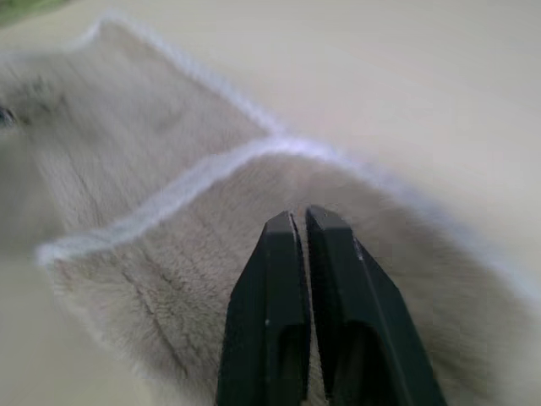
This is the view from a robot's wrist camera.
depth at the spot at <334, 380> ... 6.5 centimetres.
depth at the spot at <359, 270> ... 6.6 centimetres.
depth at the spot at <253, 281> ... 6.9 centimetres.
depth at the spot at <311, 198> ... 13.9 centimetres.
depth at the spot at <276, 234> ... 7.7 centimetres.
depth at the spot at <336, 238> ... 7.4 centimetres.
